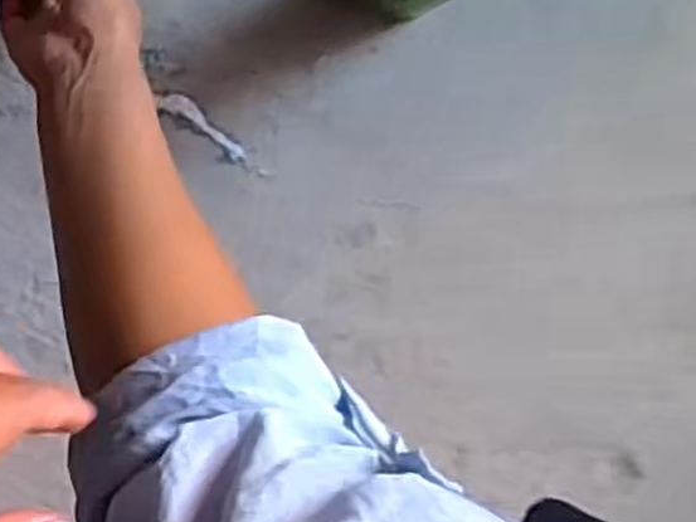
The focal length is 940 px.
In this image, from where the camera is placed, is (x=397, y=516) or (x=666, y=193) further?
(x=666, y=193)

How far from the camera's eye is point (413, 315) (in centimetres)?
70.7

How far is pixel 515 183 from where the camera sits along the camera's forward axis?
72.0 cm

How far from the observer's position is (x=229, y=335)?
386mm

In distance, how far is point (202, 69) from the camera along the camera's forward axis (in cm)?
64.0

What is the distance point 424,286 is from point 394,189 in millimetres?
73

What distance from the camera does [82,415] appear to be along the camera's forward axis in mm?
295

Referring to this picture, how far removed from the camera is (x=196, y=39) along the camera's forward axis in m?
0.635

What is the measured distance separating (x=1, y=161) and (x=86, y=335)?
0.238 m

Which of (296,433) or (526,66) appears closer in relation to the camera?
(296,433)

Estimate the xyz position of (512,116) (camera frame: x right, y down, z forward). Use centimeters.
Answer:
(10.5, -10.1, 71.0)

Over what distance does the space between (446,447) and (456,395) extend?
37mm

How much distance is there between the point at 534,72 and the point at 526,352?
0.652 feet

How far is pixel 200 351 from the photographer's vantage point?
376 mm

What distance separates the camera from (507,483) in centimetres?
72.5

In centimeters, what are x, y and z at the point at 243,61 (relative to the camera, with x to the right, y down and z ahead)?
(-7.3, -13.8, 65.1)

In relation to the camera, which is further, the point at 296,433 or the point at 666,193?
the point at 666,193

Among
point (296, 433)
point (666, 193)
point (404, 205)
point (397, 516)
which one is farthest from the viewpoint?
point (666, 193)

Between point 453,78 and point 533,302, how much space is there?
173 millimetres

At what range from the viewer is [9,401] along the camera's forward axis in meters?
0.265

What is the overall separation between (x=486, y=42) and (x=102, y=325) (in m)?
0.389

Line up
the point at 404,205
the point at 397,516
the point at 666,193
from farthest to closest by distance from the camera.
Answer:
1. the point at 666,193
2. the point at 404,205
3. the point at 397,516

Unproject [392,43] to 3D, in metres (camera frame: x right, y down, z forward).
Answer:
(0.025, -0.150, 0.676)
